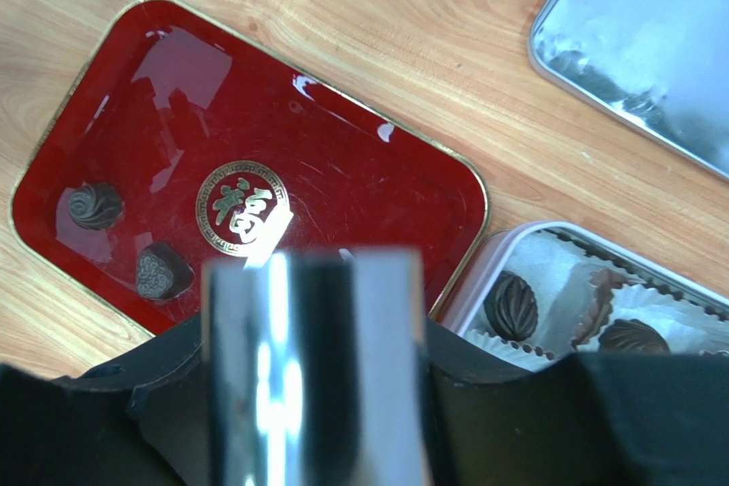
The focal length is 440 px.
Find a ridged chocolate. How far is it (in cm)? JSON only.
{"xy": [94, 200], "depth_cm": 24.7}
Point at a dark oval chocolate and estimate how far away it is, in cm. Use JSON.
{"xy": [511, 302], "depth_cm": 21.2}
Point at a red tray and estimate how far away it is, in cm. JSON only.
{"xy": [184, 105], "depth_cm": 26.1}
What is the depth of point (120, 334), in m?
0.260
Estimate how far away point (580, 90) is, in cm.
22.7
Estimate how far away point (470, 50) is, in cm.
24.4
